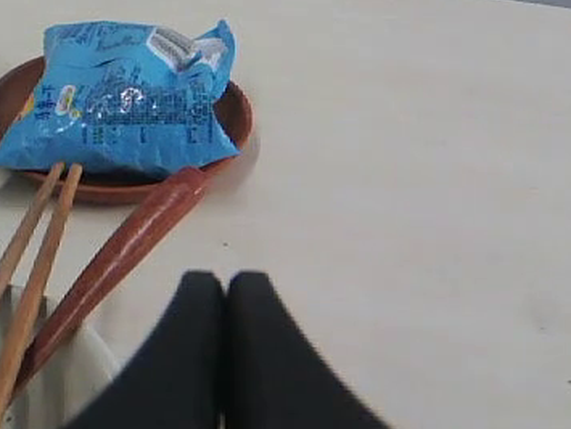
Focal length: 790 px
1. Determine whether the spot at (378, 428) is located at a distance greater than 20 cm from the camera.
No
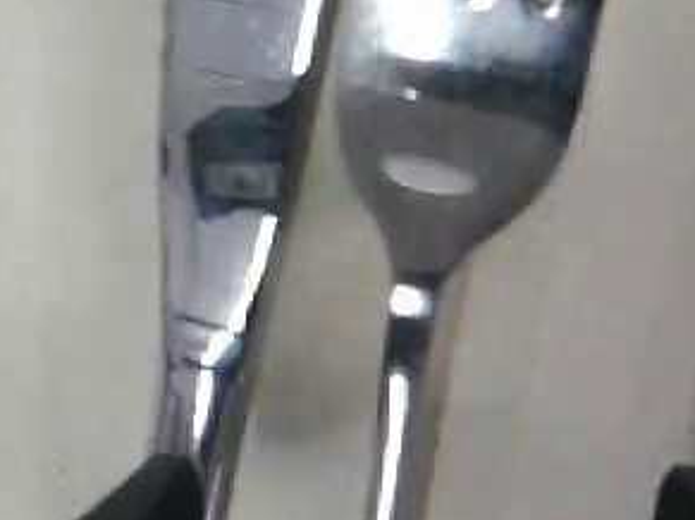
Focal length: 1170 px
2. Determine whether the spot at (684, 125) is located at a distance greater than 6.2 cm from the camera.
Yes
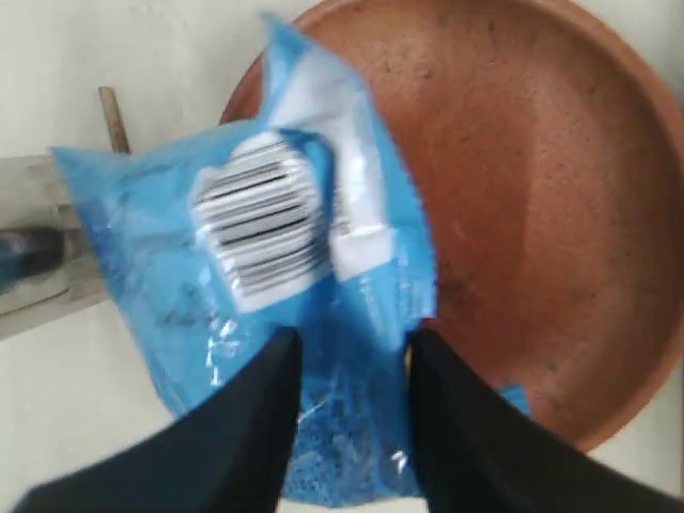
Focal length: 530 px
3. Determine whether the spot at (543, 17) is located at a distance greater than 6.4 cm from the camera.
Yes
